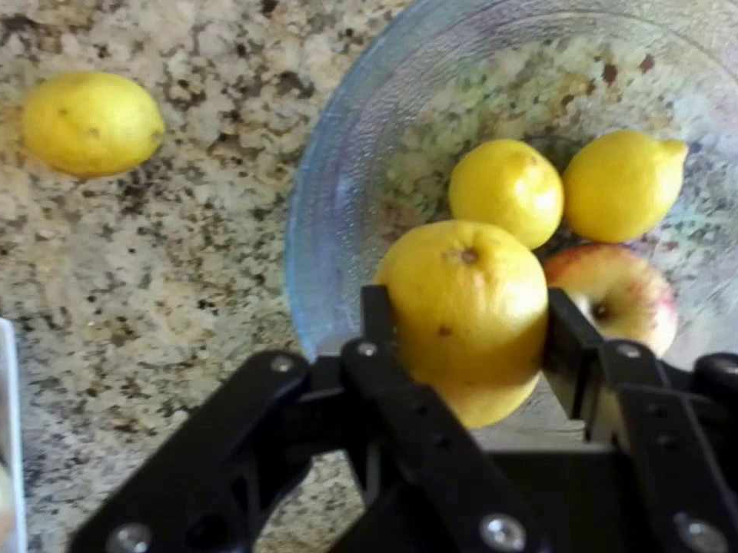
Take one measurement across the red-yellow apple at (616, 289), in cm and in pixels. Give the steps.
True size ≈ 7.3 cm
Edge pixels: (570, 249), (673, 340)
Size in the image = √((673 − 570)² + (340 − 249)²) = 137 px
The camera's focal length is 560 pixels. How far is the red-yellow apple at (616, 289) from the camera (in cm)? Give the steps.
Depth = focal length × true size / size in the image = 560 × 7.3 / 137 = 29.8 cm
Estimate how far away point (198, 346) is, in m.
0.408
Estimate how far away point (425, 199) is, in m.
0.358
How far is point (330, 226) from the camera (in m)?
0.286
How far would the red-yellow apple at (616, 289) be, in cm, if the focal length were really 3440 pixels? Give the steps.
Depth = focal length × true size / size in the image = 3440 × 7.3 / 137 = 183.3 cm
